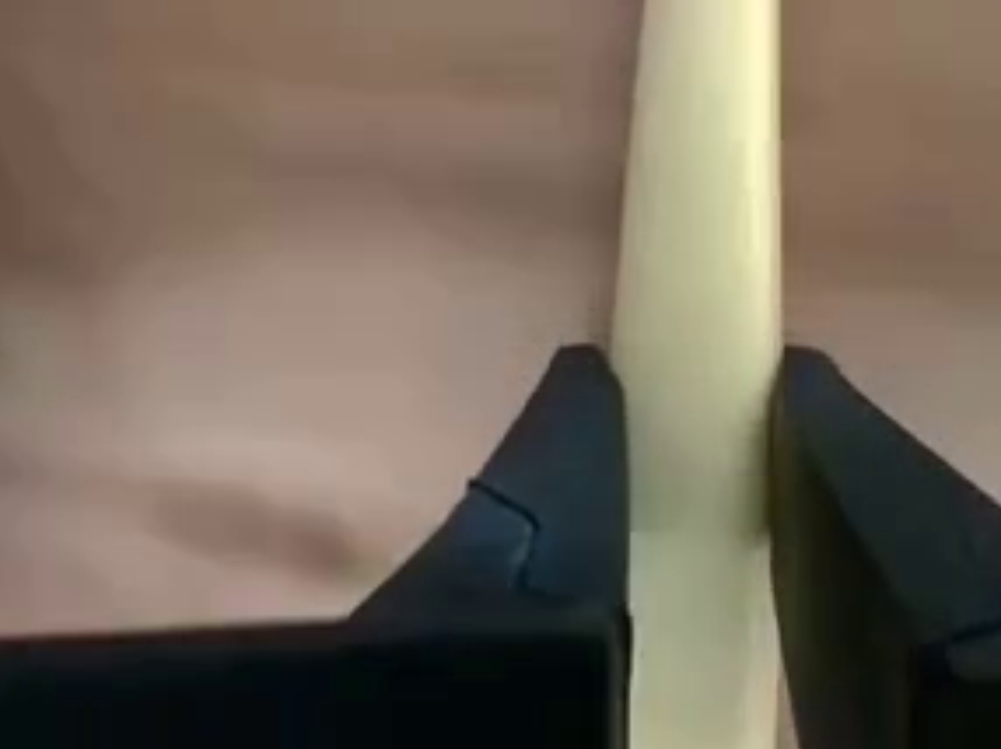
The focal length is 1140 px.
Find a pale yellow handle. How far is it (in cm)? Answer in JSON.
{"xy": [698, 257], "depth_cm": 10.0}
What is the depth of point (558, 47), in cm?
10.7
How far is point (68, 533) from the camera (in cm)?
13.7
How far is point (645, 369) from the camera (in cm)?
10.2
